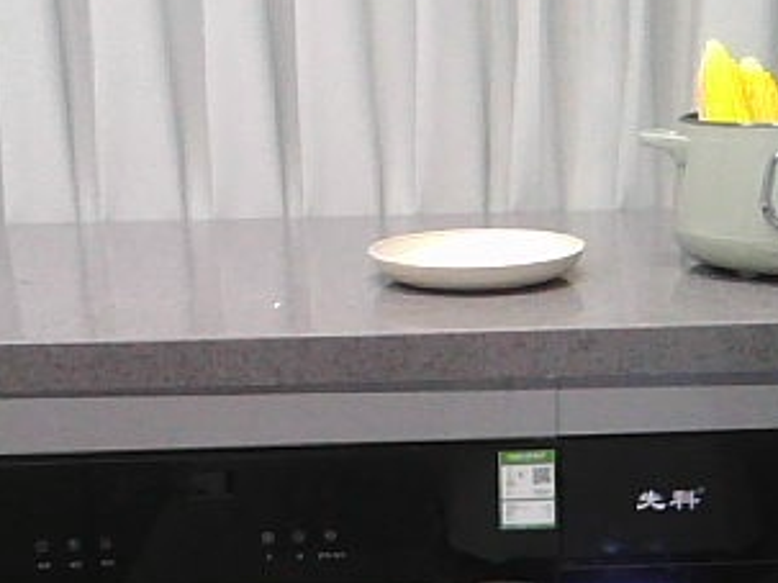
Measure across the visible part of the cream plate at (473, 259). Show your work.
Real span: about 17.3 cm
Edge pixels: (373, 259), (576, 259)
Span in pixels = 576 - 373 = 203 px
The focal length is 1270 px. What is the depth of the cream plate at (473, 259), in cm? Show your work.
Distance = focal length * real span / span in pixels = 1270 * 17.3 / 203 = 108.2 cm
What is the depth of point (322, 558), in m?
0.995
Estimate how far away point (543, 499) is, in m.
0.987
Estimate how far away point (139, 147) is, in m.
1.536
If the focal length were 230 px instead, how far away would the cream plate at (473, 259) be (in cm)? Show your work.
Distance = focal length * real span / span in pixels = 230 * 17.3 / 203 = 19.6 cm
